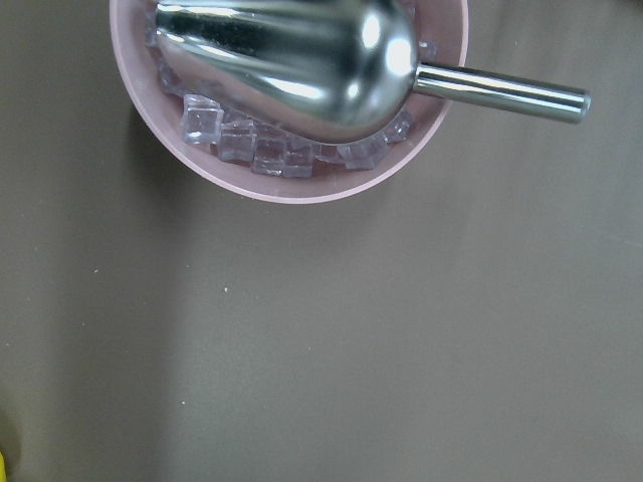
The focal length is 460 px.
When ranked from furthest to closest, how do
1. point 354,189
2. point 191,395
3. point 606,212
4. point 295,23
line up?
point 606,212, point 191,395, point 354,189, point 295,23

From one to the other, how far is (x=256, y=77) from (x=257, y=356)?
221 mm

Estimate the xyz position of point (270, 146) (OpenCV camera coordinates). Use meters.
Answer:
(-0.035, -0.062, 0.308)

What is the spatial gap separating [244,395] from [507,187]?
277mm

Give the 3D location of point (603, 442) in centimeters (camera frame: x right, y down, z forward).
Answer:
(26.0, 18.8, 42.8)

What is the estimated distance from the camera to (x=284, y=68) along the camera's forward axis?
0.837 ft

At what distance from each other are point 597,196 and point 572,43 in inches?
5.04

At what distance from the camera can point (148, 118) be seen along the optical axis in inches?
10.00

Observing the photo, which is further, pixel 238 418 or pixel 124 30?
pixel 238 418

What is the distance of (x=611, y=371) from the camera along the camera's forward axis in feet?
1.375

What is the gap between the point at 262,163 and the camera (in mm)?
311

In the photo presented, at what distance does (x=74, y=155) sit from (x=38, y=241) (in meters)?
0.070

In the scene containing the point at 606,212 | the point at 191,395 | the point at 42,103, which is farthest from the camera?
the point at 606,212

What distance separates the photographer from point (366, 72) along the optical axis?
0.824 feet

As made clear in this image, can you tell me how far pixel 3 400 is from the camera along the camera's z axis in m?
0.357

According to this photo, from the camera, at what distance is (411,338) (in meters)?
0.392

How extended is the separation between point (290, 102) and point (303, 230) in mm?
127

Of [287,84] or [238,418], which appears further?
[238,418]

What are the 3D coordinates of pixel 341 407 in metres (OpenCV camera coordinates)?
(0.015, 0.142, 0.392)

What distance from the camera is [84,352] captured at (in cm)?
36.0

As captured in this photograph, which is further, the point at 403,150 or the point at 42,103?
the point at 42,103

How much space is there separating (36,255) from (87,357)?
0.087m

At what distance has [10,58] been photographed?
1.074ft
